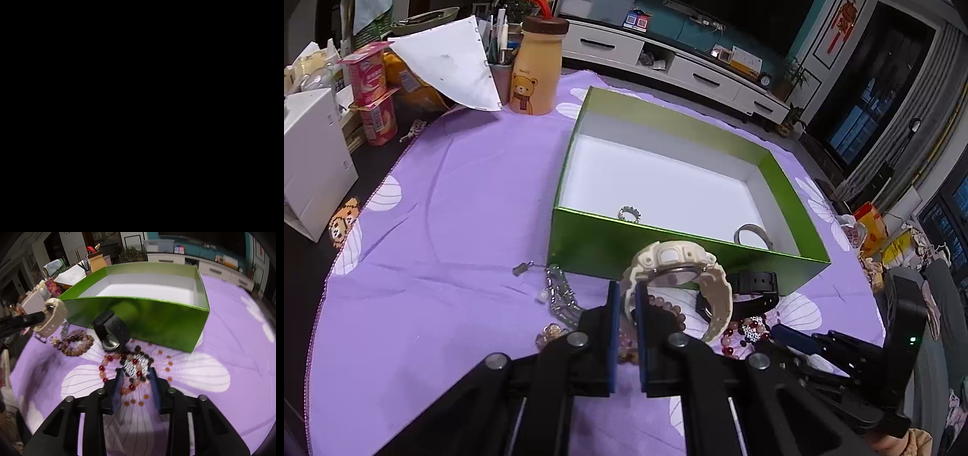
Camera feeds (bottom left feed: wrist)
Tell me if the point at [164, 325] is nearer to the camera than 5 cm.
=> No
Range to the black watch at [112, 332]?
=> 10.8 cm
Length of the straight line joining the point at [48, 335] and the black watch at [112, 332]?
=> 9.7 cm
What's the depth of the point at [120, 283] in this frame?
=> 30.6 cm
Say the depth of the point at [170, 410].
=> 6.3 cm
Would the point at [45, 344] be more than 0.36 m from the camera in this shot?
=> No
